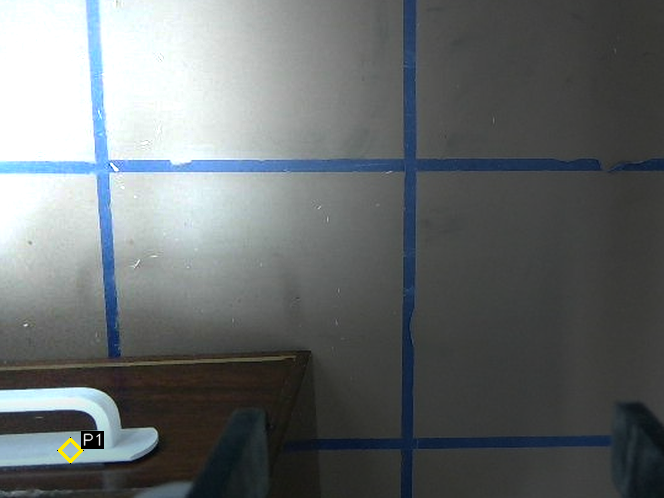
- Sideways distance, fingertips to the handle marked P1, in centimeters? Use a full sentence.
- Measured sideways from the fingers, the position of the handle marked P1 is 20.8cm left.
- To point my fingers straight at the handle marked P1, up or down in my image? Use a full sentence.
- The gripper, to aim squarely at the handle marked P1, must move in the image down.
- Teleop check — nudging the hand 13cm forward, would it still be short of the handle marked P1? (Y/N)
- Y
